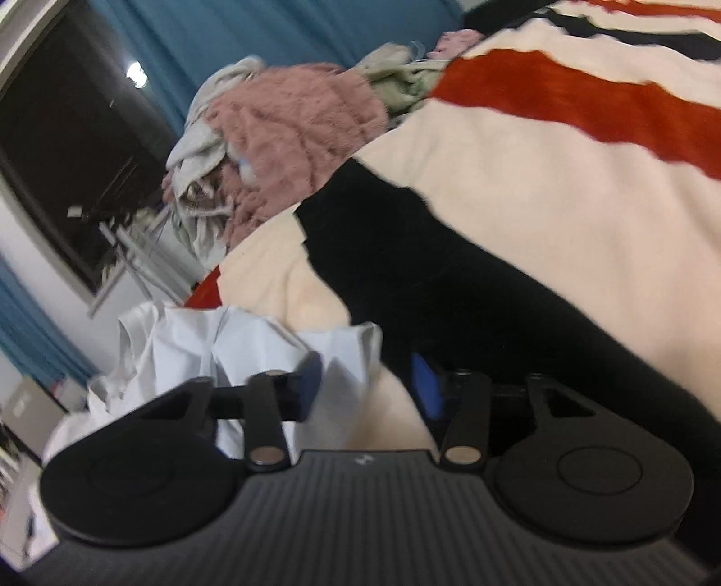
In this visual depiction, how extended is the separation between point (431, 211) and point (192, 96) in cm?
136.7

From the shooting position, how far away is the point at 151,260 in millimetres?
1048

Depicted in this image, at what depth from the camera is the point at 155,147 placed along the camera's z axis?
1.28 metres

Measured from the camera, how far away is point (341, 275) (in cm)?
22.7

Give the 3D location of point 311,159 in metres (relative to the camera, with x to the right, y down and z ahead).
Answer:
(-0.134, -0.292, 0.771)

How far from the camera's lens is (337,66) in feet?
3.65

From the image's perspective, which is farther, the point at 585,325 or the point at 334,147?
the point at 334,147

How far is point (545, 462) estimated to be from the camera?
0.162ft

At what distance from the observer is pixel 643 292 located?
97mm

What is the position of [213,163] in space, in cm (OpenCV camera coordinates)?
(-43.3, -33.0, 84.1)

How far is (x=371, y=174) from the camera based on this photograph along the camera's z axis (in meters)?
0.30

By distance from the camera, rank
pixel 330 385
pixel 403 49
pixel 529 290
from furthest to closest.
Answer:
pixel 403 49
pixel 330 385
pixel 529 290

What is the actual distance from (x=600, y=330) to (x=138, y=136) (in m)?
1.79

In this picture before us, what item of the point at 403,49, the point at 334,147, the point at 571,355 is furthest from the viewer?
the point at 403,49

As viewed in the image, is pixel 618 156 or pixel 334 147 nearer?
pixel 618 156

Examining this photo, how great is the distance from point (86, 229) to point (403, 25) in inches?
73.11

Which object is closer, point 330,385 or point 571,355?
point 571,355

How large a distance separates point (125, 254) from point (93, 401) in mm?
954

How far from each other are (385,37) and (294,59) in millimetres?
425

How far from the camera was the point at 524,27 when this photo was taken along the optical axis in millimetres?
300

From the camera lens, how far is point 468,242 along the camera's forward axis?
181 mm

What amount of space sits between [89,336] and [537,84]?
202.5 cm

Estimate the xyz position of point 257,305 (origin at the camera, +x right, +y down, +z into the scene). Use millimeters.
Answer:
(-90, 21, 266)
